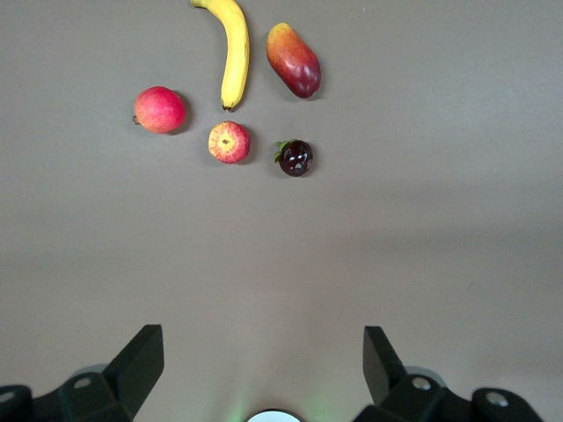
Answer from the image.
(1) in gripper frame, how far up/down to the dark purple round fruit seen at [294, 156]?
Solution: 4.9 in up
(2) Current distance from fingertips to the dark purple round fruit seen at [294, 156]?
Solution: 16.8 in
